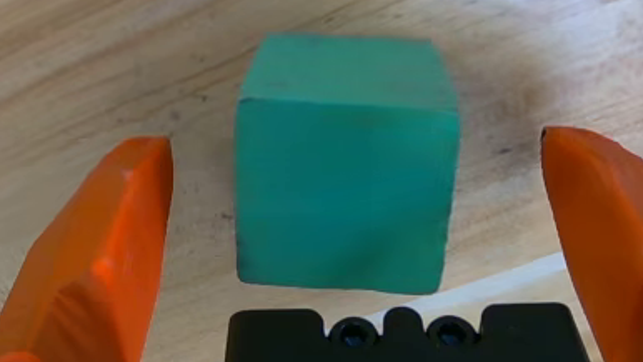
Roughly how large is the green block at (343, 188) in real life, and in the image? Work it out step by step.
Physical size ~ 5.4 cm
Edge pixels: (337, 288), (353, 37)
Size in pixels = sqrt((353 - 337)**2 + (288 - 37)**2) = 252 px
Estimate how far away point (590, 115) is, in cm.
15.6
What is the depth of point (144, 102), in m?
0.161
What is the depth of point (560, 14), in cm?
14.7
